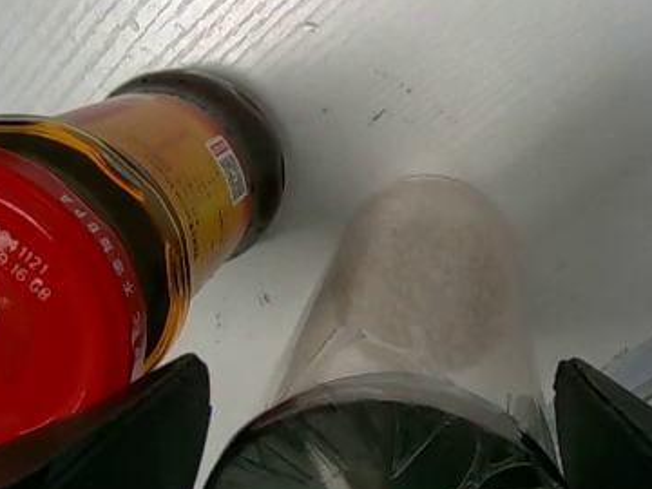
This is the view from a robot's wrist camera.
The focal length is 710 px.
Where's the small jar at (26, 256) relative to the claw, left or right?
Answer: left
For this image, determine the depth of the small jar at (26, 256).
Answer: 12.3 cm
